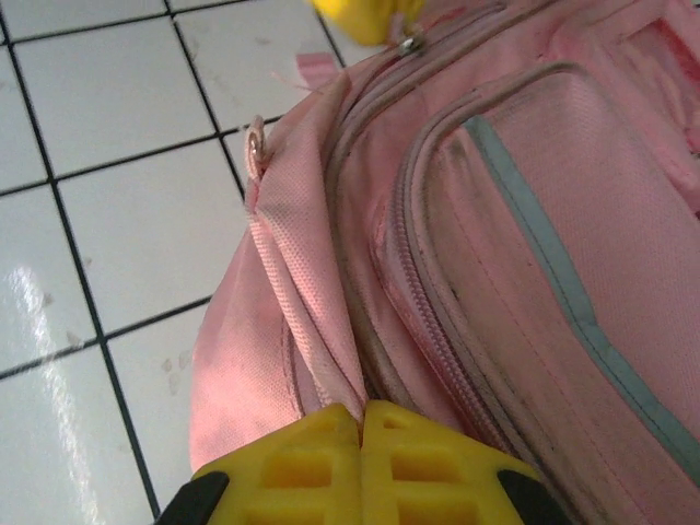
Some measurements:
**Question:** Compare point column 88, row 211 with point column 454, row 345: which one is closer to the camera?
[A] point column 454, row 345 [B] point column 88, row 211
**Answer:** A

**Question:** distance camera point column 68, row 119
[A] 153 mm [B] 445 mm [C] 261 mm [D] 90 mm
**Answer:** C

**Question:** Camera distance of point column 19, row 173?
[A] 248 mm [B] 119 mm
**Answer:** A

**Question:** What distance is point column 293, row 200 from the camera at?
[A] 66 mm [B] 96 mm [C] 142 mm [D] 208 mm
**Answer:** B

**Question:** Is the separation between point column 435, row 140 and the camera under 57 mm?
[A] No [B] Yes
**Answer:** A

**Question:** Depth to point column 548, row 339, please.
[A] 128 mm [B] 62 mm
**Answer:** A

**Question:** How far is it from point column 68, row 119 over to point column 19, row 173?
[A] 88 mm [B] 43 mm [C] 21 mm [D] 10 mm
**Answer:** B

